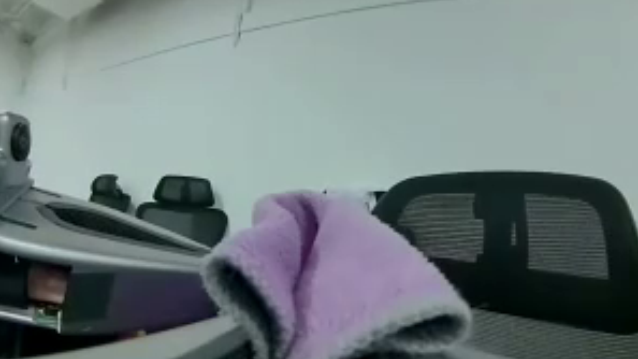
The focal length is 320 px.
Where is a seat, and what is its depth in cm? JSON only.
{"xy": [185, 198], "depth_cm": 180.6}
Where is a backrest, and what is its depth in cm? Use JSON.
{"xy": [548, 248], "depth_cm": 31.2}
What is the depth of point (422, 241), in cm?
40.6
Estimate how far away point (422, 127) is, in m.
1.42
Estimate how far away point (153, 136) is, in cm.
221.3
